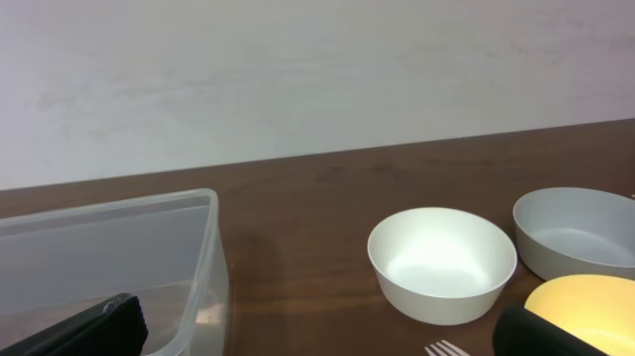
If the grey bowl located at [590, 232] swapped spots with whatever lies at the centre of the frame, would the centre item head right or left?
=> right
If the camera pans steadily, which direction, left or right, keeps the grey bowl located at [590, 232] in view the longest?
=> right
